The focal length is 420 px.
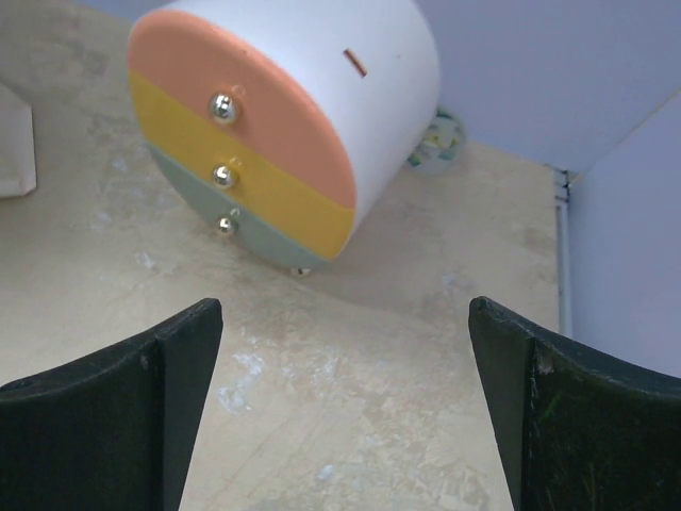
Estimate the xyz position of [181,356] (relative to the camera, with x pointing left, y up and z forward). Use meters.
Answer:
(0.046, -0.026, 0.114)

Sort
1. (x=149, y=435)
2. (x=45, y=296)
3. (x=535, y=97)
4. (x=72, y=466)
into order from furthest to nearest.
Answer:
1. (x=535, y=97)
2. (x=45, y=296)
3. (x=149, y=435)
4. (x=72, y=466)

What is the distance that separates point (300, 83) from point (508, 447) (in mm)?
234

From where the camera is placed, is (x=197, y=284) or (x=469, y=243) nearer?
(x=197, y=284)

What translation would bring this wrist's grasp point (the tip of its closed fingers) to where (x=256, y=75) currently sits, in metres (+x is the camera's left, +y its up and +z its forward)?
(0.057, 0.135, 0.117)

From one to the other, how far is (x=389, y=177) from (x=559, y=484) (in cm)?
32.5

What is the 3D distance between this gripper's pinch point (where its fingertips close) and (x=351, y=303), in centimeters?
32.7

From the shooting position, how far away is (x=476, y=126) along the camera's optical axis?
2.125ft

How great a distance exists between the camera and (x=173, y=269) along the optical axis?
0.448 metres

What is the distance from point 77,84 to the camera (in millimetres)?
531

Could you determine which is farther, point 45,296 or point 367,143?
point 45,296

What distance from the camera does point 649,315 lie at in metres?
0.456

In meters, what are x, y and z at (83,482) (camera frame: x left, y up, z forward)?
(0.047, -0.040, 0.074)

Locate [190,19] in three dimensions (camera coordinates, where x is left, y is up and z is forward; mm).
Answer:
(102, 156, 268)

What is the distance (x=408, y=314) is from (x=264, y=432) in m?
0.201

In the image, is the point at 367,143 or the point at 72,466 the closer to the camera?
the point at 72,466

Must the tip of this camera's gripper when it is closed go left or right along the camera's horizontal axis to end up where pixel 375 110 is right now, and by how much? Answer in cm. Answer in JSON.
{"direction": "right", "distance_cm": 2.1}

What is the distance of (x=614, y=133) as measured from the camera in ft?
1.986

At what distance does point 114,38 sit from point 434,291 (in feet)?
1.844

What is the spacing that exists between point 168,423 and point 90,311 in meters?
0.368

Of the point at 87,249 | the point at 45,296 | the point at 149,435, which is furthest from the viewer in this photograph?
the point at 87,249

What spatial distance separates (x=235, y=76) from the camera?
0.276 meters

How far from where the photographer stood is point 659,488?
6.3 cm

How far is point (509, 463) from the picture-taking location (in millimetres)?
115

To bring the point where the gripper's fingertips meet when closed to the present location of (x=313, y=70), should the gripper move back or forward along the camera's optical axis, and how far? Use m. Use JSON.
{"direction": "forward", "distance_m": 0.123}

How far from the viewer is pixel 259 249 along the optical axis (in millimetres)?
435
